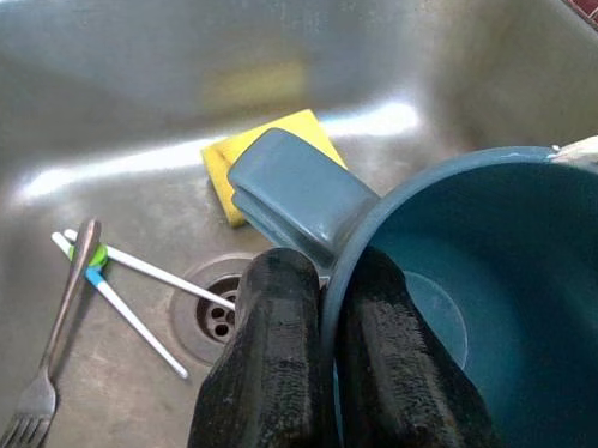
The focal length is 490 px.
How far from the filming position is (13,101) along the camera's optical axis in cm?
30.2

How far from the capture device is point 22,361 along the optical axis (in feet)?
0.942

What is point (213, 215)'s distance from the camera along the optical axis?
1.163 feet

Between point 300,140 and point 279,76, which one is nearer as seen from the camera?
point 300,140

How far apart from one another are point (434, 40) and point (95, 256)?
280 mm

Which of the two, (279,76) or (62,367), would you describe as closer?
(62,367)

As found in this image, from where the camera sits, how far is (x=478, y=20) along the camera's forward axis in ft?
1.018

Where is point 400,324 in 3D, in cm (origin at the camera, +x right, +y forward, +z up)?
(1.3, 6.3, -1.3)

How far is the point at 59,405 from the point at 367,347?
0.280 meters

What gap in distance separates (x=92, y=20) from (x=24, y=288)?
0.584ft

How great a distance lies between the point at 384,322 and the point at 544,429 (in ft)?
0.237

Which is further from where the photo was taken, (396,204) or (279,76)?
(279,76)

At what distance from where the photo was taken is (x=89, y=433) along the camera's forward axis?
0.269 metres

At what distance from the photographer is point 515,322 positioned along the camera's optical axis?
122 mm

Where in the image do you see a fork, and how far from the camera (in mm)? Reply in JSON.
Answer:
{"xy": [48, 350], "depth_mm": 293}

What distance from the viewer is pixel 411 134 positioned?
0.374 metres

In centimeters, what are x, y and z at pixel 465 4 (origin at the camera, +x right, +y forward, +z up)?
(10.4, 30.8, 13.8)

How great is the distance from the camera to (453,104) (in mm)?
356
